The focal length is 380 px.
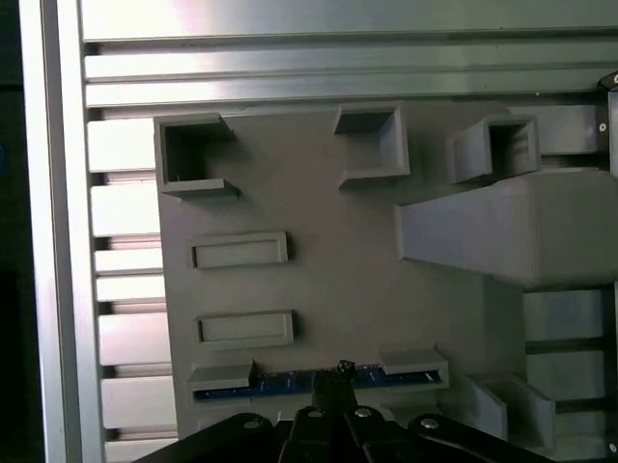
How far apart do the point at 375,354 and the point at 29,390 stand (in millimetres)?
1186

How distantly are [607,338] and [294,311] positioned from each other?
20.2 centimetres

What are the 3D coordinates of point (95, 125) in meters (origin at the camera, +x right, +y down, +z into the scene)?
(-0.130, -0.068, 0.231)

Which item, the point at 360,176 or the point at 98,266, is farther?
the point at 98,266

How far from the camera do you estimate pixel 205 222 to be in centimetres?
22.7

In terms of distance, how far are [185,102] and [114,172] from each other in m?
0.061

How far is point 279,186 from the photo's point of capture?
22.7 centimetres

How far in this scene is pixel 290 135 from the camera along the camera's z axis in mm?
227

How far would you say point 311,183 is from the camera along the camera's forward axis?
228 mm

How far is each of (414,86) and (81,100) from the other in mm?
204

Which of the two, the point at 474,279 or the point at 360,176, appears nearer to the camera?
the point at 360,176

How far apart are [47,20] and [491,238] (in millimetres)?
276

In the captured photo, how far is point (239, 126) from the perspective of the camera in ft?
0.746

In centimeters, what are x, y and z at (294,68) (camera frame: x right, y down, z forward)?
(-0.8, -10.3, 23.4)

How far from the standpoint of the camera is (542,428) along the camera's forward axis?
202 millimetres

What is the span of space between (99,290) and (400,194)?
0.192 metres

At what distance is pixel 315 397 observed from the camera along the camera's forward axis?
0.459 ft

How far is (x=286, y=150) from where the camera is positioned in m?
0.227

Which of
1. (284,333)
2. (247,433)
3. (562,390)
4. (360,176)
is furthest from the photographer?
(562,390)

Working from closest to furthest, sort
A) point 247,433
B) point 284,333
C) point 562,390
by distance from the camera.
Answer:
point 247,433, point 284,333, point 562,390

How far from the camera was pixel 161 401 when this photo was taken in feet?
0.768

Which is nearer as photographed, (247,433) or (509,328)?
(247,433)

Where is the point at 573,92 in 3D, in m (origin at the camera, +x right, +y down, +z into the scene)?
(0.169, -0.092, 0.240)
